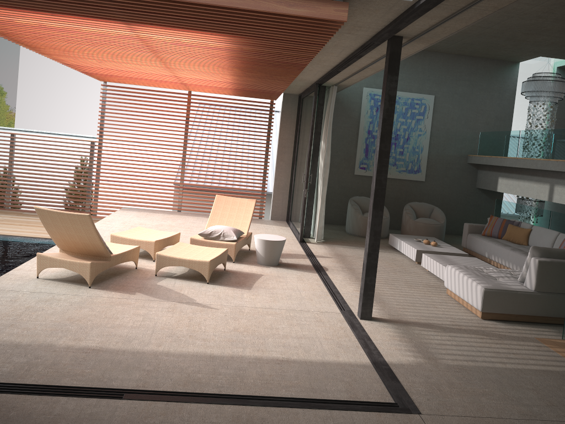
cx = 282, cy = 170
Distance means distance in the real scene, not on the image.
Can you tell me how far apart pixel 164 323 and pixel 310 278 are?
2.57 meters

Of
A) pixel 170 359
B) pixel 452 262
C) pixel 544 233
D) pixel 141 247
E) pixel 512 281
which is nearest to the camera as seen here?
pixel 170 359

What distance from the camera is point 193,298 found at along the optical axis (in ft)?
17.4

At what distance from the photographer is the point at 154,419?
9.65ft

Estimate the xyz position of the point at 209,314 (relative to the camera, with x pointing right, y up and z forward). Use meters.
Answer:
(-0.72, -1.43, 4.85)

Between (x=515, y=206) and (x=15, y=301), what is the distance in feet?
33.0

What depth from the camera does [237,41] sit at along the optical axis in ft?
16.8

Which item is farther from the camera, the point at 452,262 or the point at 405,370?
the point at 452,262

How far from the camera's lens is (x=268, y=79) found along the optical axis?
7.84 metres

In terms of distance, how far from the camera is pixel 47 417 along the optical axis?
2.86 meters

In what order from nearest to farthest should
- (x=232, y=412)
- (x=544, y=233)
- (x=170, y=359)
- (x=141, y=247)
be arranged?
(x=232, y=412) → (x=170, y=359) → (x=141, y=247) → (x=544, y=233)

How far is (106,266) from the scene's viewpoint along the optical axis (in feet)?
18.1

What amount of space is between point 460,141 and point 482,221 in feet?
6.71

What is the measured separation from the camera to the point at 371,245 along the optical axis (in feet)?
16.6

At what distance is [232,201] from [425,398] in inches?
198

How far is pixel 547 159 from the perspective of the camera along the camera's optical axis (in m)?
8.73

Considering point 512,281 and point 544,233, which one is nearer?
point 512,281

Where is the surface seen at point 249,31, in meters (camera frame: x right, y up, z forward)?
(-0.31, 1.31, 4.59)

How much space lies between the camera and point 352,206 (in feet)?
34.1

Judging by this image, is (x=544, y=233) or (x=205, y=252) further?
(x=544, y=233)

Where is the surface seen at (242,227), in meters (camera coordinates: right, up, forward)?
(-0.63, -0.90, 7.73)

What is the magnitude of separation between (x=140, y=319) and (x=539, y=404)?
3.37 m

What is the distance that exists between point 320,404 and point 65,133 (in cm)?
1853
